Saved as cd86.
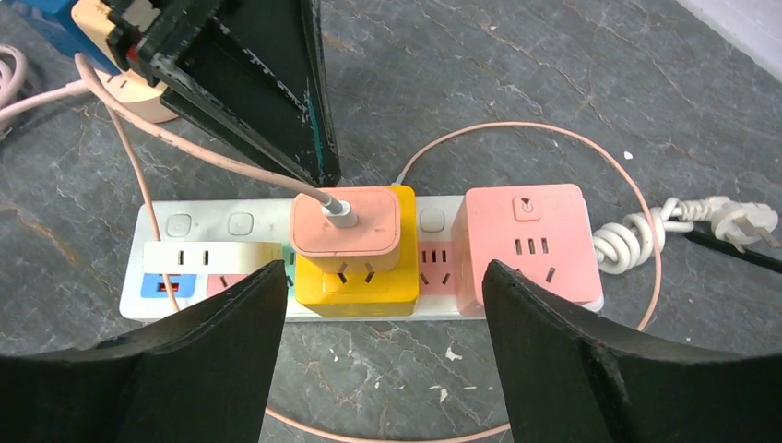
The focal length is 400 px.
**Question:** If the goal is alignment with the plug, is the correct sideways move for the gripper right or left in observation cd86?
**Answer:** right

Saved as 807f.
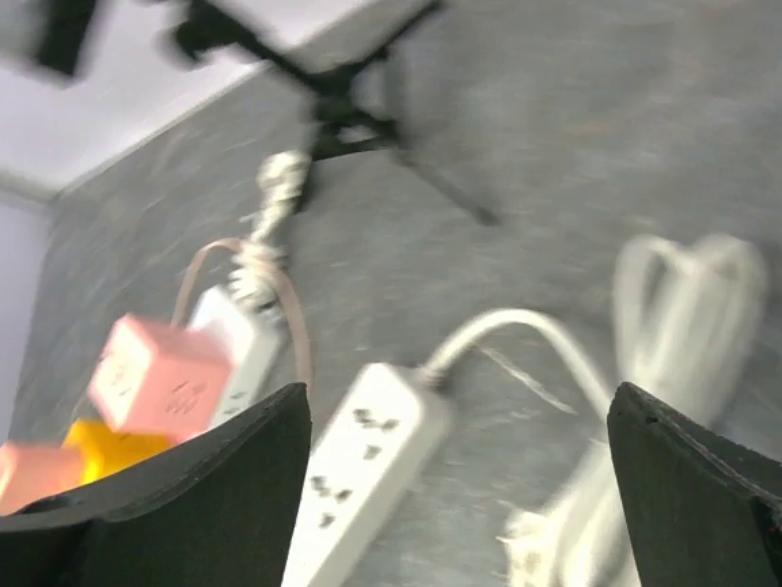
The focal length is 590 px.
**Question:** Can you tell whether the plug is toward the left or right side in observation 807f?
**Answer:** left

